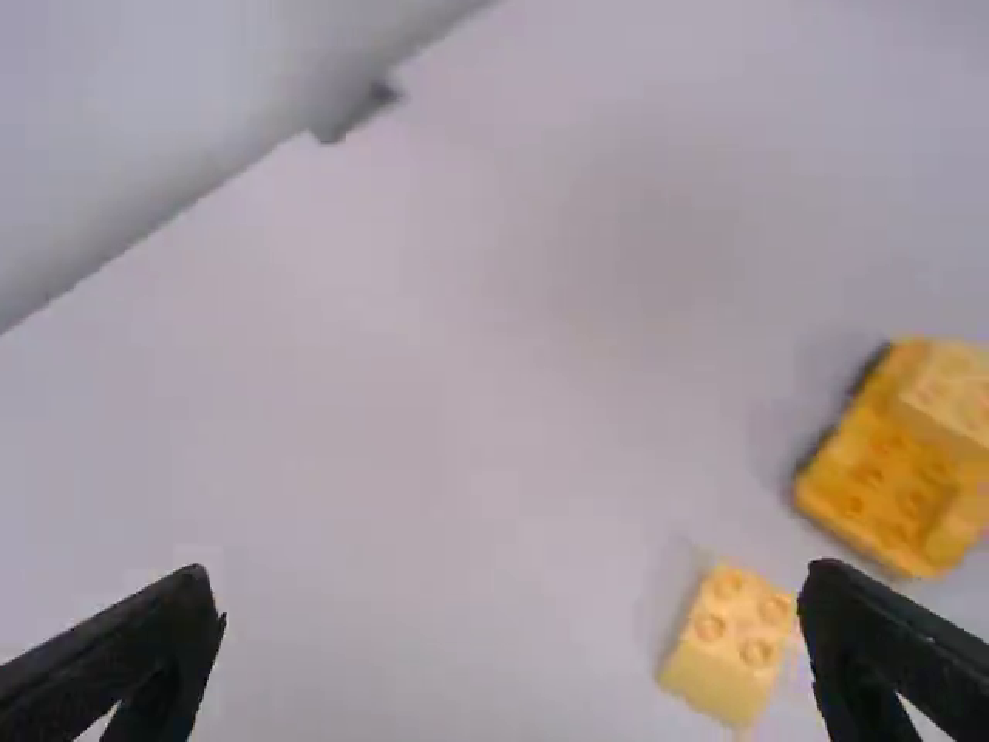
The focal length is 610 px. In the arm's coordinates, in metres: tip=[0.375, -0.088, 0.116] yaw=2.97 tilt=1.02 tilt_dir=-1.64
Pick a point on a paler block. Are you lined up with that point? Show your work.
Paler block: pixel (951, 388)
Spot straight below the gripper: (574, 685)
Gap right in the image ≈ 0.146 m
Gap up in the image ≈ 0.092 m
Image right, in the arm's axes = (cos(yaw), sin(yaw)) = (cos(2.97), sin(2.97)) = (-0.985, 0.171)
Image up, in the arm's axes = (-sin(yaw), cos(yaw)) = (-0.171, -0.985)
Move = gap right × image right + gap up × image up = 0.146 × (-0.985, 0.171) + 0.092 × (-0.171, -0.985) = (-0.160, -0.066) m
Target = tip + move = (0.375, -0.088) + (-0.160, -0.066) = (0.215, -0.154) m
Distance to move = √((-0.160)² + (-0.066)²) = 0.173 m
Lined up (within 0.02 m)? 0.173 ≥ 0.02, so no
